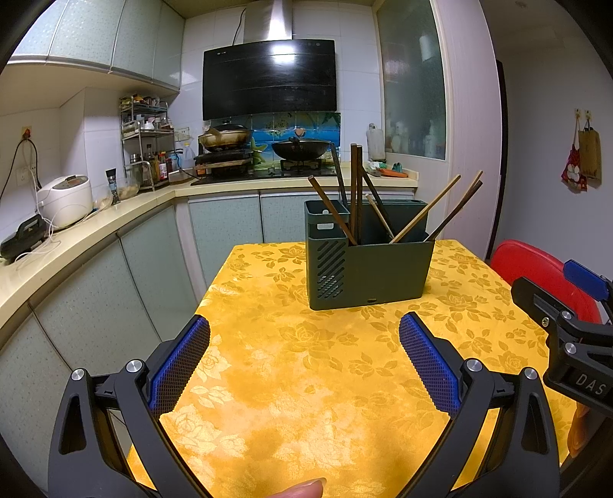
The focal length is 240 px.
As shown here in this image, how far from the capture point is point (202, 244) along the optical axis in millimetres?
1122

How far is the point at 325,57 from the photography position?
107.4cm

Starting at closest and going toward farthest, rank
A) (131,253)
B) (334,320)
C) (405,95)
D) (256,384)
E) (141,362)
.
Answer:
(141,362) → (256,384) → (334,320) → (131,253) → (405,95)

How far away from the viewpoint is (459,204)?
0.978 ft

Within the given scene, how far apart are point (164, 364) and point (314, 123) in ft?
5.186

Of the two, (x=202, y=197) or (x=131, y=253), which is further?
(x=202, y=197)

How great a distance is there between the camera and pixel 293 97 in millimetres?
1195

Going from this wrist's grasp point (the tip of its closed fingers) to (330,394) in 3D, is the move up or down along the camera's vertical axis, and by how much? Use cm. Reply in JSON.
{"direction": "down", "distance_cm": 13.0}

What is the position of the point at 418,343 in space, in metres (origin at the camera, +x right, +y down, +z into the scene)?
(0.046, 0.037, 0.081)

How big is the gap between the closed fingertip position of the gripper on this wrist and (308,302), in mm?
272

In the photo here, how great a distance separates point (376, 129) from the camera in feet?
4.269

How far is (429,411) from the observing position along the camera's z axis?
0.191 m

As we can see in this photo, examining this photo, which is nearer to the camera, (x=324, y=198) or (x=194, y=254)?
(x=324, y=198)

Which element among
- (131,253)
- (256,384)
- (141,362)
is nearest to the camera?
(141,362)

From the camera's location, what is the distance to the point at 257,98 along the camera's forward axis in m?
1.184

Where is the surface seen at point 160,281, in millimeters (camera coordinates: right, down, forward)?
(-631, 133, 887)

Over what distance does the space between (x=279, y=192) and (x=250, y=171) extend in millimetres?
241

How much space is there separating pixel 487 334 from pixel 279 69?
1548mm

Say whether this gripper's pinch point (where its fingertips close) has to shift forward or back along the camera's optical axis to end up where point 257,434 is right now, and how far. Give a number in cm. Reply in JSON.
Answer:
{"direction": "forward", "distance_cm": 5.4}

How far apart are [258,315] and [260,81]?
1374 mm

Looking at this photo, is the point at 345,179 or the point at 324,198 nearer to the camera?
the point at 324,198

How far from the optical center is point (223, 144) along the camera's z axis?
1.091 m

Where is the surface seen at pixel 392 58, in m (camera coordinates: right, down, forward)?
(0.539, -1.172, 0.999)

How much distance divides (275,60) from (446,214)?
128.0cm

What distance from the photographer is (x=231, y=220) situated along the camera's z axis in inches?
42.24

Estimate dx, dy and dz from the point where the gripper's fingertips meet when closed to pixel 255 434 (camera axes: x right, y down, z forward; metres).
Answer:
(-0.050, 0.155, 0.053)

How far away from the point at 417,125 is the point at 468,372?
3.962 feet
